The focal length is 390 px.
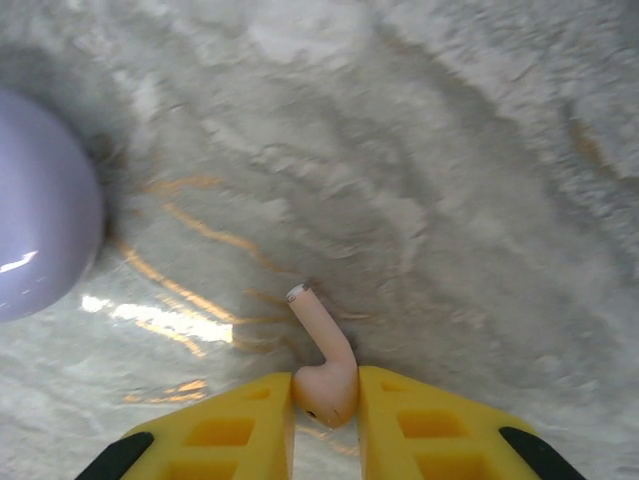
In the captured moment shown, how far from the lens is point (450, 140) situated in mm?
81

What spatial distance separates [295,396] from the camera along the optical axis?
90 millimetres

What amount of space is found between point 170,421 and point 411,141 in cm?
7.1

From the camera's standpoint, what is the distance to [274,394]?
0.078m

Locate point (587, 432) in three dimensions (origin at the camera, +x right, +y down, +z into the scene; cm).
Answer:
(6.5, 4.7, 9.4)

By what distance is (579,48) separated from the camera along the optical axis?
0.076m

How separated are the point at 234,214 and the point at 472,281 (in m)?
0.056

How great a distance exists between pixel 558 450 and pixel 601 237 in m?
0.054

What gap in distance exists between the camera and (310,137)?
8.3cm

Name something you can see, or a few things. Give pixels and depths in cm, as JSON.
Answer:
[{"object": "lavender round case", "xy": [40, 230], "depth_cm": 7.2}]

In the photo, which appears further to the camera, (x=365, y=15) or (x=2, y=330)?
(x=2, y=330)

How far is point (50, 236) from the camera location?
73 millimetres

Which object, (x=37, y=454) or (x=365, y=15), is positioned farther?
(x=37, y=454)

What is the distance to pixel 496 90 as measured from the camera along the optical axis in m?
0.079

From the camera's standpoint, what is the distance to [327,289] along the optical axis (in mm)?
90

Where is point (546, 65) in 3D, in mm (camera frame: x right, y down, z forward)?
(45, -35, 77)

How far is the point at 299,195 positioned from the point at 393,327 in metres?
0.038
